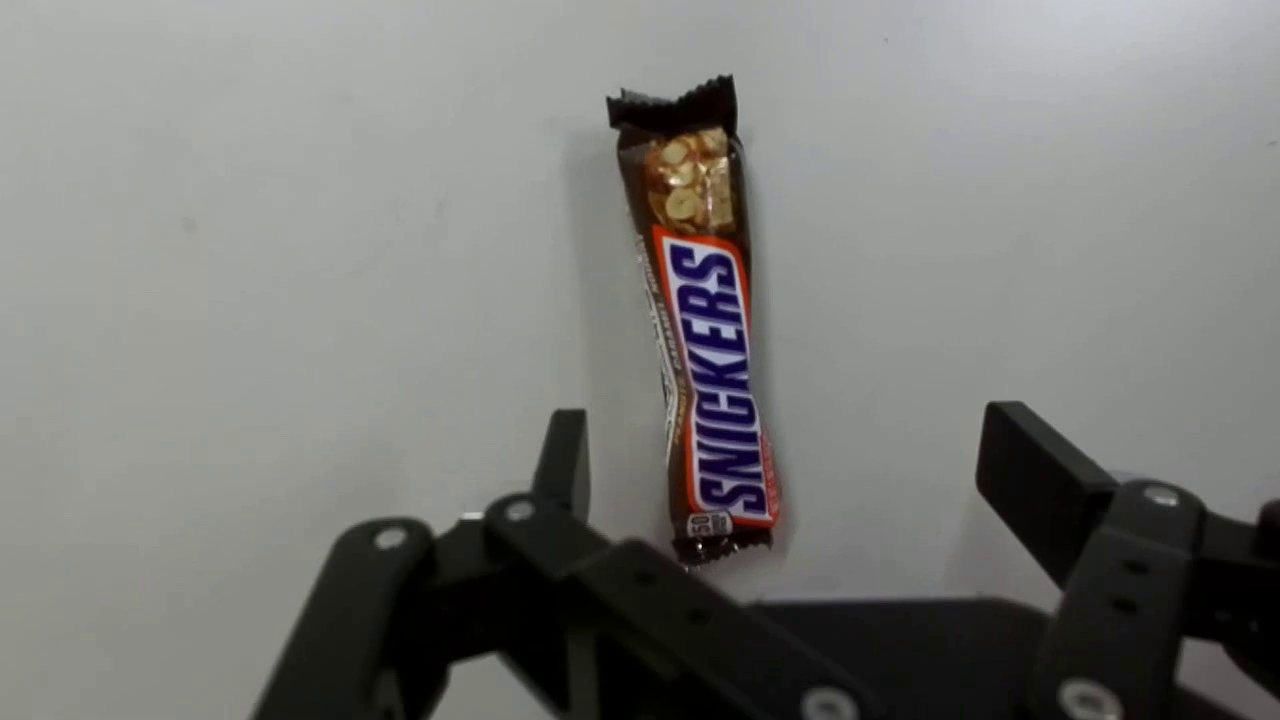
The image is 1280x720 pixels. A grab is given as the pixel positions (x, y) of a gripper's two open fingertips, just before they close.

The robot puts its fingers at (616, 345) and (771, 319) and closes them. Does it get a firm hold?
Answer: Yes

